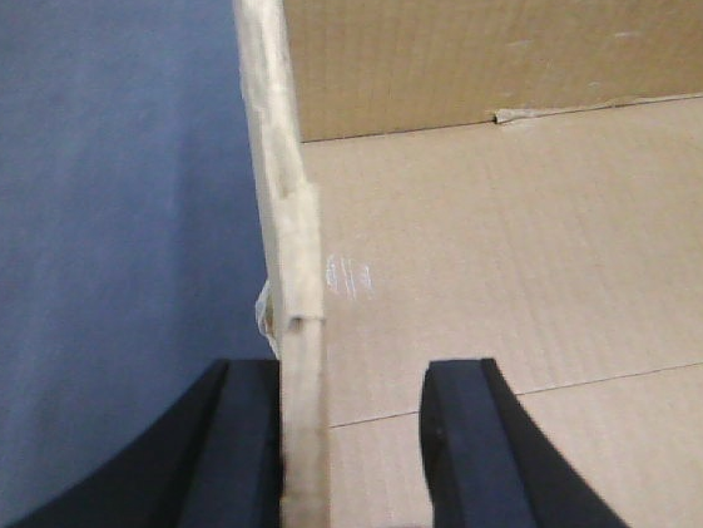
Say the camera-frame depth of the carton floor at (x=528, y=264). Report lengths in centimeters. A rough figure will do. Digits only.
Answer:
31
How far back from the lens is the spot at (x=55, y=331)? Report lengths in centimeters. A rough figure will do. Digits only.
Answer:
42
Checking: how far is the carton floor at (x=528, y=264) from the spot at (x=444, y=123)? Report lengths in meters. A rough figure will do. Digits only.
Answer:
0.09
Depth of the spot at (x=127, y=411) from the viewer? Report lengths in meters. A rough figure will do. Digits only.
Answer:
0.38
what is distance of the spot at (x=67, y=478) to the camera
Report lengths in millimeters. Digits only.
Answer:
367
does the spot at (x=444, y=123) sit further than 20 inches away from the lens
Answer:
no
